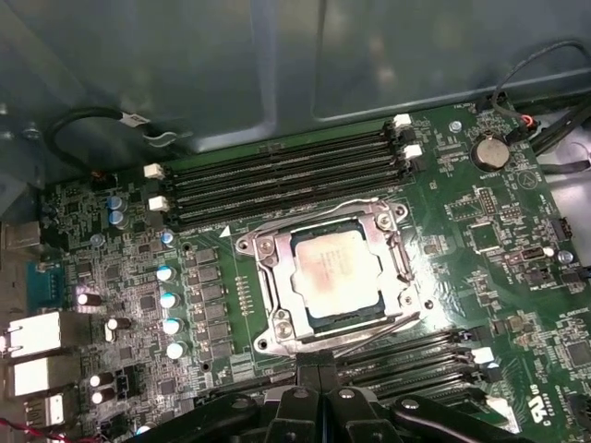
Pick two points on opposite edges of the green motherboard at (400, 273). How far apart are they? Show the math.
Actual size ≈ 29.4 cm
Endpoints: (64, 273), (582, 273)
Size in the image = 582 − 64 = 518 px
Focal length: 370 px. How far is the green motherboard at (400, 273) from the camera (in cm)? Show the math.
Distance from the camera = focal length × actual size / size in the image = 370 × 29.4 / 518 = 21.0 cm
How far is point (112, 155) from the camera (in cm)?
20.7
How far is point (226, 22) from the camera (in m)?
0.142
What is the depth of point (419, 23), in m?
0.163
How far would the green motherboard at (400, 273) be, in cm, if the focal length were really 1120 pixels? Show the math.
Distance from the camera = focal length × actual size / size in the image = 1120 × 29.4 / 518 = 63.6 cm
